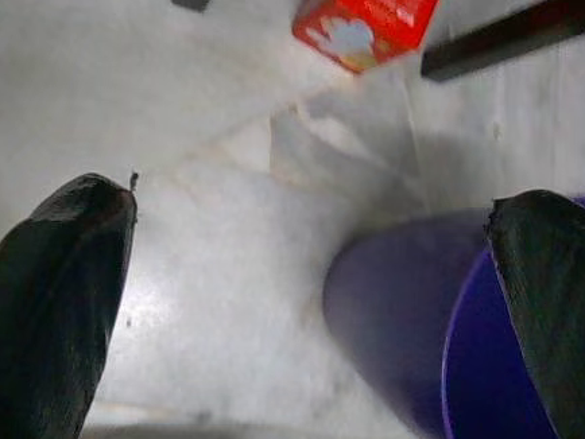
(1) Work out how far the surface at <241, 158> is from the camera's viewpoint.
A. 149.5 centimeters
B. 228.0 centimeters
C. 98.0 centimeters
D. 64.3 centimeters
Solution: D. 64.3 centimeters
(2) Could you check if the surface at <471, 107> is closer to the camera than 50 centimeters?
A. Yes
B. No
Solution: B. No
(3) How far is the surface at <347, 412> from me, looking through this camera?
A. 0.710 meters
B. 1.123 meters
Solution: A. 0.710 meters
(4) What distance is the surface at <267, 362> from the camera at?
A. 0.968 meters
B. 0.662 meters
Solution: B. 0.662 meters
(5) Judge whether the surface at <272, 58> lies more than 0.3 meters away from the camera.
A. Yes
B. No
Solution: A. Yes
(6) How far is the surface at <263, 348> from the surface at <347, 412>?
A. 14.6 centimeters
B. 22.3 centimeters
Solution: A. 14.6 centimeters
